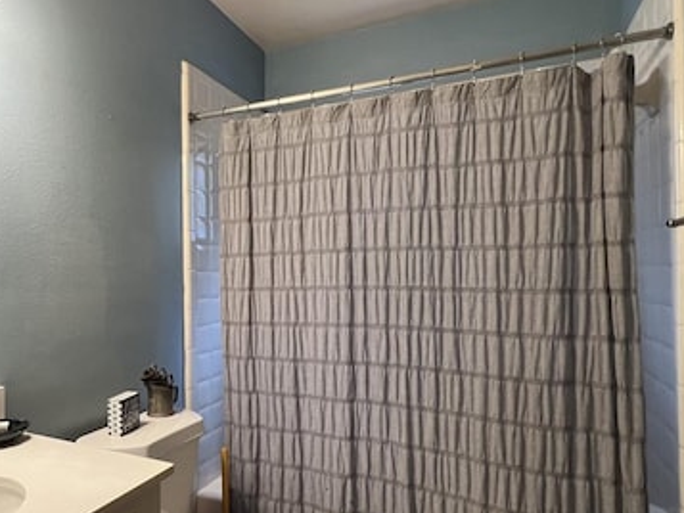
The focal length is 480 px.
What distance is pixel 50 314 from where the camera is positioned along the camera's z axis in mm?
1206

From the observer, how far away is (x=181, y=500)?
4.65 ft

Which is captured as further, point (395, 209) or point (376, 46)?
point (376, 46)

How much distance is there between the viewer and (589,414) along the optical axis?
1.49 m

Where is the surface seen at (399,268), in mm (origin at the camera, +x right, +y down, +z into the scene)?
(160, 43, 1641)

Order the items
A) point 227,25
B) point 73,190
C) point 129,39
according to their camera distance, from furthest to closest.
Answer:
1. point 227,25
2. point 129,39
3. point 73,190

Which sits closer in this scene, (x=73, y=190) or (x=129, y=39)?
(x=73, y=190)

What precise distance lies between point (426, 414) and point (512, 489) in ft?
0.98

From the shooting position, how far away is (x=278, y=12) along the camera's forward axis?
226 centimetres

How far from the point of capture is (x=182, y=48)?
1898 millimetres

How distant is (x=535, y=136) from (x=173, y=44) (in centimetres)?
133

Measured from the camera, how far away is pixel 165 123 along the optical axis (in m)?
1.77

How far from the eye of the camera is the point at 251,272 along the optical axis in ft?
5.80

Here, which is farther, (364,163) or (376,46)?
(376,46)

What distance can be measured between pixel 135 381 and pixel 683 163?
67.2 inches

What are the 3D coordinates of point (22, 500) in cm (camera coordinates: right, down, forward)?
(-59, 45, 76)

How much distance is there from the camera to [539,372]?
1512mm

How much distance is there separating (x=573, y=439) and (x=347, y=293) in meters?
0.75

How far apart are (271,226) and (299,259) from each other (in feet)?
0.54

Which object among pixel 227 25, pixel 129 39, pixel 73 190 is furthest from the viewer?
pixel 227 25

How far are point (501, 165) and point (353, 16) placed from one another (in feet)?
4.07

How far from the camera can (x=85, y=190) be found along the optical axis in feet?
4.43

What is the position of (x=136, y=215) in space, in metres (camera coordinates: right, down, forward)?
(-0.73, -0.15, 1.59)
